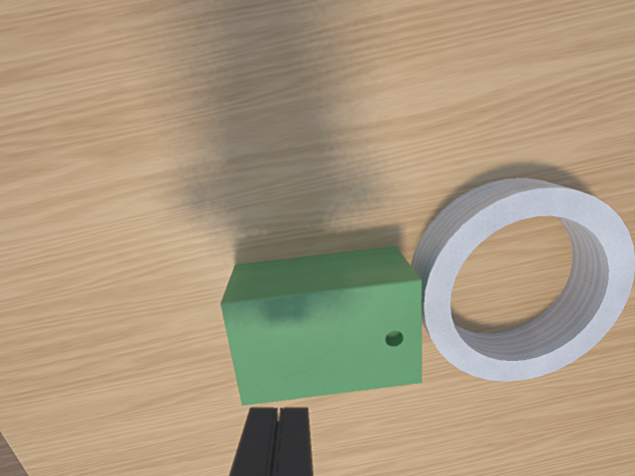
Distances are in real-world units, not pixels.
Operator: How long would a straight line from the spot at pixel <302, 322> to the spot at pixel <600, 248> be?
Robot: 14.2 centimetres
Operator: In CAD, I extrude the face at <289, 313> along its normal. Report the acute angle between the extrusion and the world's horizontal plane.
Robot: 90°
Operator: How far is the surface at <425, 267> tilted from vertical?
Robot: 0°
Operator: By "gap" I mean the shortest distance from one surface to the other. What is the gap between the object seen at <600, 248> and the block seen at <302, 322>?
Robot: 0.6 centimetres
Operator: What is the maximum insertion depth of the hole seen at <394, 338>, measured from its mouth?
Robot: 0.6 centimetres
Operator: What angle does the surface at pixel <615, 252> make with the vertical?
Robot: 90°
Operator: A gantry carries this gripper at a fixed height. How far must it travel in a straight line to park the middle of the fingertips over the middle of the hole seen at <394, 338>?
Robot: 4.7 centimetres
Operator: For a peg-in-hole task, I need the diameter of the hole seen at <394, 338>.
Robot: 0.8 centimetres
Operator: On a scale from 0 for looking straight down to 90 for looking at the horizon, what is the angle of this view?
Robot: 19°
